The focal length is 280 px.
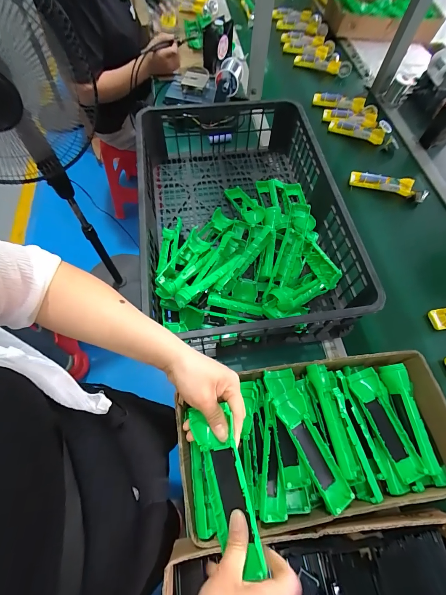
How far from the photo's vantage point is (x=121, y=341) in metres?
0.34

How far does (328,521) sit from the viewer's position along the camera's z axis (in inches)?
15.44

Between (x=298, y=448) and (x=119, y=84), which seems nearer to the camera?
(x=298, y=448)

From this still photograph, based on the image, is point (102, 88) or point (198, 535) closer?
point (198, 535)

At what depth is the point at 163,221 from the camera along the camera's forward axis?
27.71 inches

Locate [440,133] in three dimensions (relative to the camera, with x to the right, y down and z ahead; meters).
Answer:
(0.588, -0.445, 0.765)

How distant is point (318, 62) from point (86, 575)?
1293 mm

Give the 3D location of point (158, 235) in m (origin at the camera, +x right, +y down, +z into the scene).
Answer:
(-0.153, -0.147, 0.672)

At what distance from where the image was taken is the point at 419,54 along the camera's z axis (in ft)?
3.34

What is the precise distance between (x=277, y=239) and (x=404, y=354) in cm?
32.2

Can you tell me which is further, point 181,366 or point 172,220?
point 172,220

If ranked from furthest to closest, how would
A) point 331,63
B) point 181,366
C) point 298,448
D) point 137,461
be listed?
point 331,63
point 298,448
point 137,461
point 181,366

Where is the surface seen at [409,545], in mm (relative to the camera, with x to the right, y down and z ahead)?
(264, 352, 402)

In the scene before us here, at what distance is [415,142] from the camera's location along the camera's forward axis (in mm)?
806

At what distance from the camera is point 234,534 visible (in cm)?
28.5

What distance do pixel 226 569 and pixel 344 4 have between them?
1425mm

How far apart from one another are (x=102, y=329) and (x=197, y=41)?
3.499 feet

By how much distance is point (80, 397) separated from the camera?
0.29 metres

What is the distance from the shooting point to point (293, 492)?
1.391ft

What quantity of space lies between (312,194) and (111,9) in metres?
1.20

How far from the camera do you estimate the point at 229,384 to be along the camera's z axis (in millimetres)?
328

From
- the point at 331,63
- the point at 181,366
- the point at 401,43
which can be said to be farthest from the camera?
the point at 331,63

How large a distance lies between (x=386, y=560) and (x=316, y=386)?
0.25 meters
